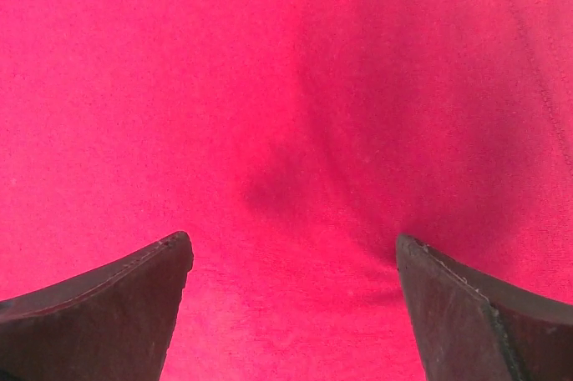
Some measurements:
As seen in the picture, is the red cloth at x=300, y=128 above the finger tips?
yes

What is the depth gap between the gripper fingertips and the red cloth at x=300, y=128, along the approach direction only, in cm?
3.9 centimeters

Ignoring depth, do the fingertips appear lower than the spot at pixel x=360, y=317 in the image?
no

